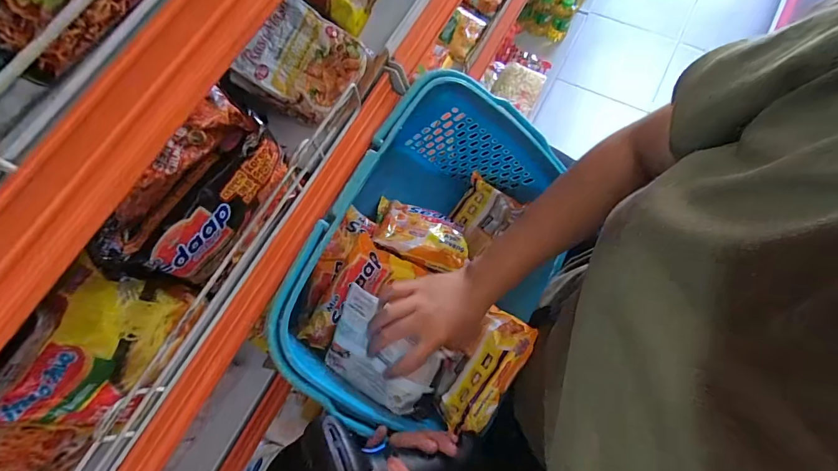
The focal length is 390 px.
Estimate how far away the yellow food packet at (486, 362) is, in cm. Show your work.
Opposite edges: (517, 317), (447, 430)
Actual size ≈ 15.2 cm
Size in pixels = √((517 − 447)² + (430 − 317)²) = 133 px
Distance = focal length × actual size / size in pixels = 390 × 15.2 / 133 = 44.6 cm
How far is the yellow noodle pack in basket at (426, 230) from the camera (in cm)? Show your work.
Opposite edges: (376, 218), (468, 253)
Actual size ≈ 14.0 cm
Size in pixels = √((468 − 376)² + (253 − 218)²) = 98 px
Distance = focal length × actual size / size in pixels = 390 × 14.0 / 98 = 55.7 cm
